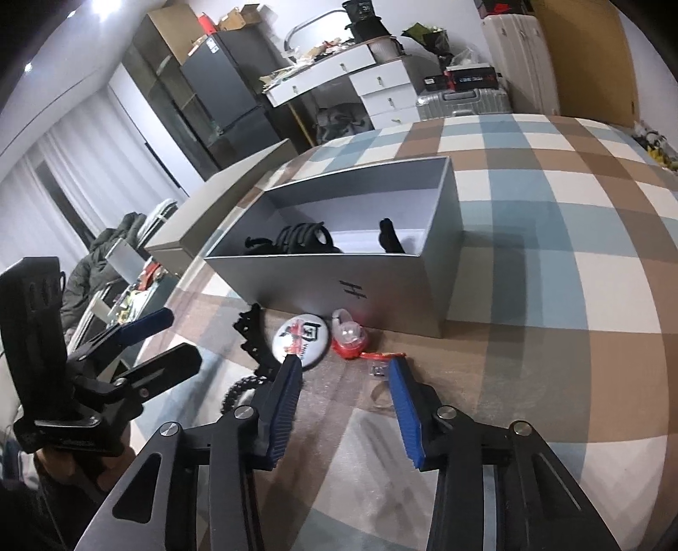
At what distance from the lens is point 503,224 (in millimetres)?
173

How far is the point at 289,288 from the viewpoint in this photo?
0.17 meters

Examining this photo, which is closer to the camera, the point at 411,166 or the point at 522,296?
the point at 522,296

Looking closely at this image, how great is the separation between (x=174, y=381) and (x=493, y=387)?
6.38 inches

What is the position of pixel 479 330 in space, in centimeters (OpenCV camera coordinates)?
(7.5, 2.0, 13.3)

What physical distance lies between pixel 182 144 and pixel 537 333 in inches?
121.32

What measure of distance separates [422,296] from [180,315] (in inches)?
12.18

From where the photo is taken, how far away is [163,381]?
10.2 centimetres

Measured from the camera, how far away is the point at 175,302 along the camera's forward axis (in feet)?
1.07

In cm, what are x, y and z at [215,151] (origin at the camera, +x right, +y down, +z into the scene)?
(-127.3, -138.3, 202.1)

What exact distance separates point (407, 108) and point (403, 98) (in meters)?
0.07

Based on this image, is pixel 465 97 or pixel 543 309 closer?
pixel 543 309

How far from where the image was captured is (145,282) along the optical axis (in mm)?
772

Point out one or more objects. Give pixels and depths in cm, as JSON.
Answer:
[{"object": "small packet", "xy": [379, 368], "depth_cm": 14.5}]

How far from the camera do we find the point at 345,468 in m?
0.11

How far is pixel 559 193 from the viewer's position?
16.5 cm

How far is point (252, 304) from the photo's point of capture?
0.23 meters

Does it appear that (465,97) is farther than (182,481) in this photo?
Yes
